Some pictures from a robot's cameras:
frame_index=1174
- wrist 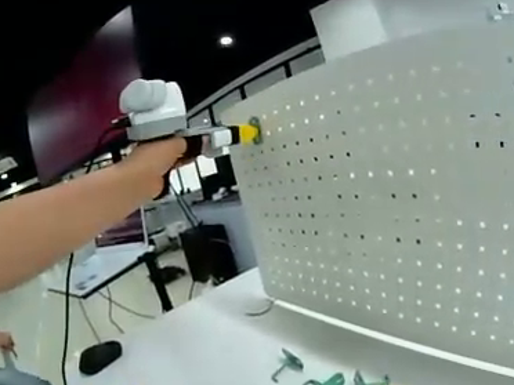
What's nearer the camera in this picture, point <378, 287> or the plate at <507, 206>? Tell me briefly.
The plate at <507, 206>.
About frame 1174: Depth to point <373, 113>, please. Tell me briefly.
29.7 cm.
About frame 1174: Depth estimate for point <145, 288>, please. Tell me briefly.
Its depth is about 319.3 cm.
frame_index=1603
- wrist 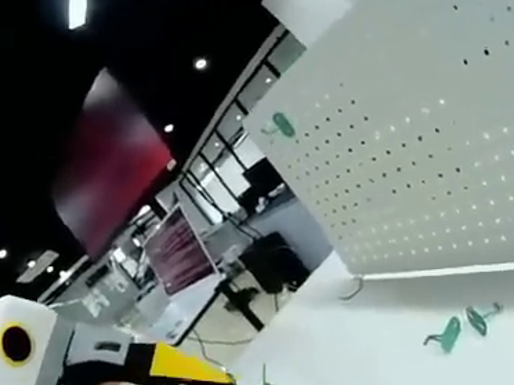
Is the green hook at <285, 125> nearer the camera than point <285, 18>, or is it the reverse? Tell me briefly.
The green hook at <285, 125>, I think.
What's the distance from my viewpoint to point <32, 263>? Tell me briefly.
386.6 cm, roughly.
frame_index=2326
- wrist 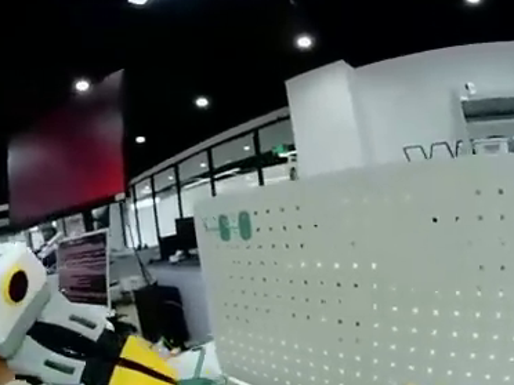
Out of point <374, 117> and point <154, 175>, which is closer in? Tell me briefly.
I'd say point <374, 117>.
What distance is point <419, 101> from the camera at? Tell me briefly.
I'd say 238.6 cm.
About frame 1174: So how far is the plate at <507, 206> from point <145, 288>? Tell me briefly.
My estimate is 356.8 cm.
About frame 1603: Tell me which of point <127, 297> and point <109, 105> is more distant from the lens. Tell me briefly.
Point <127, 297> is further away.
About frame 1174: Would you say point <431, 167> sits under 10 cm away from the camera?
No.
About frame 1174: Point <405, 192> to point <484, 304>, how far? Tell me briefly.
I get 15.3 cm.
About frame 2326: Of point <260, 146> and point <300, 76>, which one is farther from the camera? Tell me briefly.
Point <260, 146> is more distant.
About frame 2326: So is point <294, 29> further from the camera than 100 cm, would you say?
Yes.
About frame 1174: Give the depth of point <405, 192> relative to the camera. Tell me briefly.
28.9 cm, roughly.
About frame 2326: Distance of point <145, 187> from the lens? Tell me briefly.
568.5 cm.
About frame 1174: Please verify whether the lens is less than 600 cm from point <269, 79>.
Yes.
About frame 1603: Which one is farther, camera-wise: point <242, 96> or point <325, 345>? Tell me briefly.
That's point <242, 96>.
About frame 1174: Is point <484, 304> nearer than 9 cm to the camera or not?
No.
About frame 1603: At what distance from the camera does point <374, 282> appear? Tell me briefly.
Estimated at 47.9 cm.
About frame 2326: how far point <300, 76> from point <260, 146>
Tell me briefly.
About 152.7 cm.
